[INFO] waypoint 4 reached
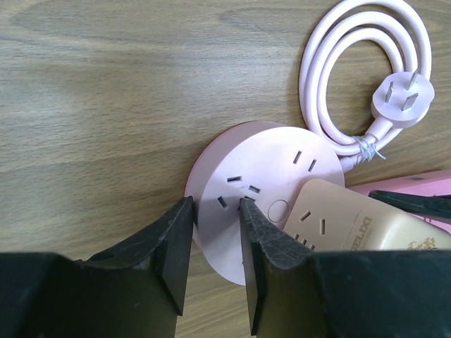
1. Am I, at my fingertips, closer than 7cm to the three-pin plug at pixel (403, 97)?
No
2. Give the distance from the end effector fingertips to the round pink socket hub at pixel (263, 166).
Around 3.2cm
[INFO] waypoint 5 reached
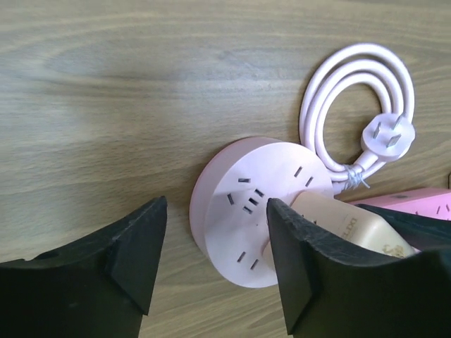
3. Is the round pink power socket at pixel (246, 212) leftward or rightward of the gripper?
Right
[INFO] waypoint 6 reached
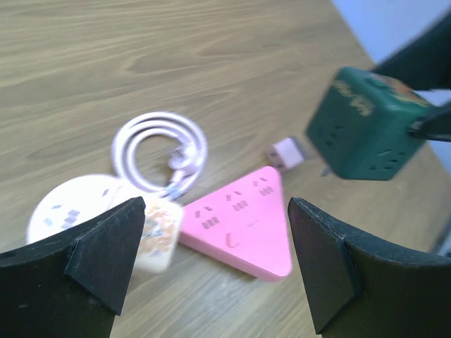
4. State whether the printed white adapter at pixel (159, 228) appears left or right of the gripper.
Left
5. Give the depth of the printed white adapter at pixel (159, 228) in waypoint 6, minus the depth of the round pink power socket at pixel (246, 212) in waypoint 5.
3.8cm
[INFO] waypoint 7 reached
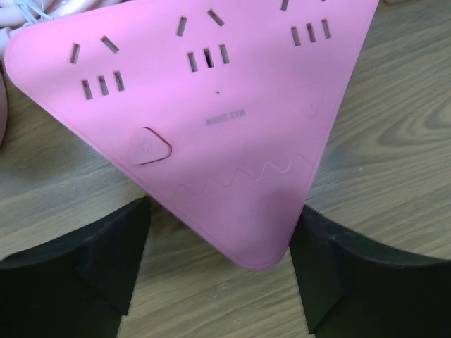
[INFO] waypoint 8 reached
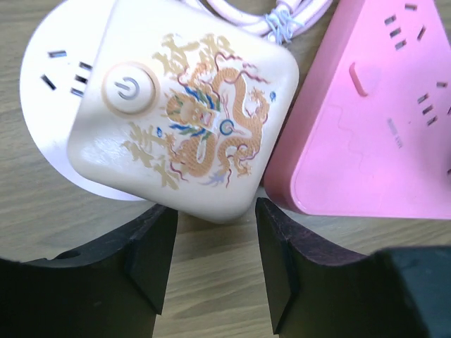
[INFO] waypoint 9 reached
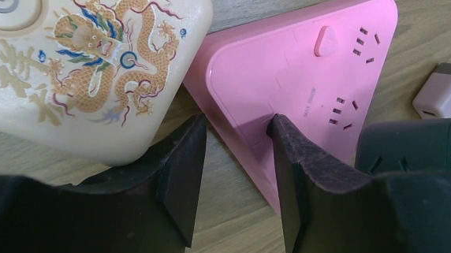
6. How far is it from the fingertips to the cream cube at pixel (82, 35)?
Around 8.7cm
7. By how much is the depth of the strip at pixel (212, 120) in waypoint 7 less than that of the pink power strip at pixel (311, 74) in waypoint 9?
5.0cm
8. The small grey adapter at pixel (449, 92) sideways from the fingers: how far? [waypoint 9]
15.3cm to the right
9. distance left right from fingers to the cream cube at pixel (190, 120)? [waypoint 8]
0.5cm to the left
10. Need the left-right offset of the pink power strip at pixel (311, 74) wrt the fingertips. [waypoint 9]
3.7cm to the right
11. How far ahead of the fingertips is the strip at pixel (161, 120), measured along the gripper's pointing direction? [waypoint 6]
Around 17.9cm
